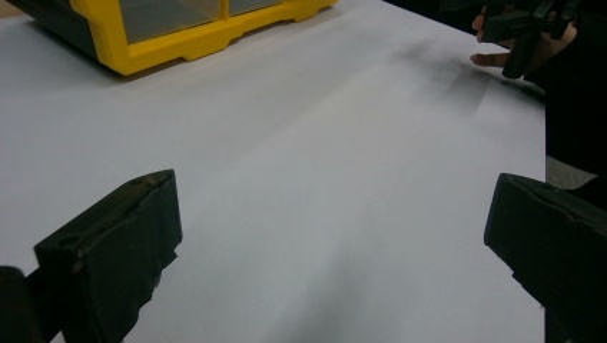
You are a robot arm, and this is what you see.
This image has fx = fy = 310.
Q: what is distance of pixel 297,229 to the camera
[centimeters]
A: It's 19.3 centimeters away.
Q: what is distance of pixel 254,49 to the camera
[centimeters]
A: It's 34.4 centimeters away.
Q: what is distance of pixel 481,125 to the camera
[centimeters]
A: It's 33.4 centimeters away.
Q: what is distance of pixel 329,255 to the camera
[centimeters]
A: It's 18.6 centimeters away.
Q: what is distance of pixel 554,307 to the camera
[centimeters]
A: It's 6.9 centimeters away.
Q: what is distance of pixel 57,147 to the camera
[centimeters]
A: It's 19.5 centimeters away.
